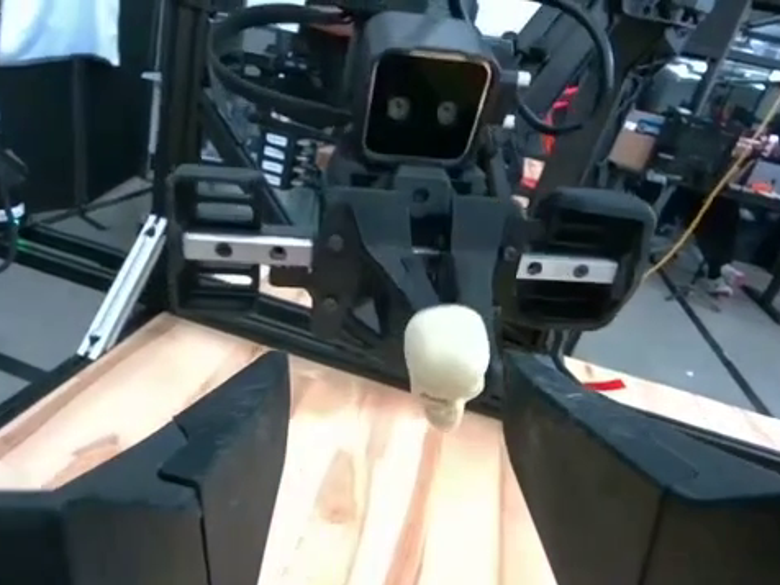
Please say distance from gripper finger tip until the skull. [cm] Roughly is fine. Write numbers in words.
three centimetres

